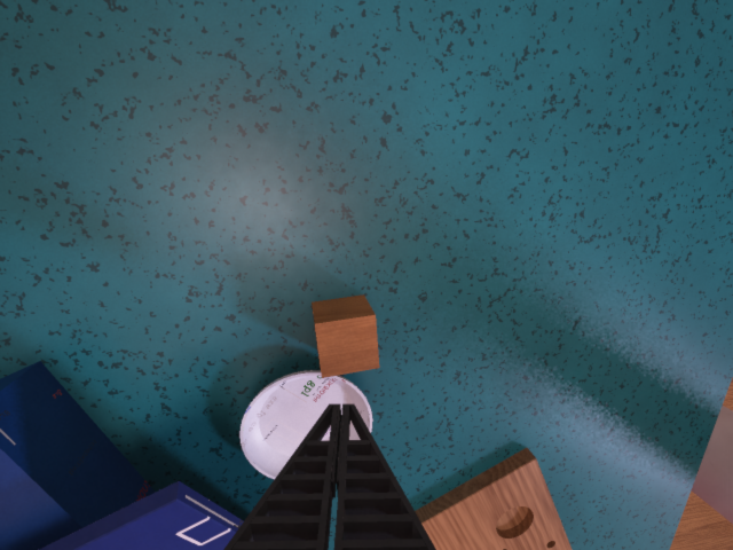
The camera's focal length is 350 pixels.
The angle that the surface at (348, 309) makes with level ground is 90°.
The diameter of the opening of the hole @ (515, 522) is 28 millimeters.
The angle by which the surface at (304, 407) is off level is 0°.
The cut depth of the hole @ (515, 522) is 6 millimeters.
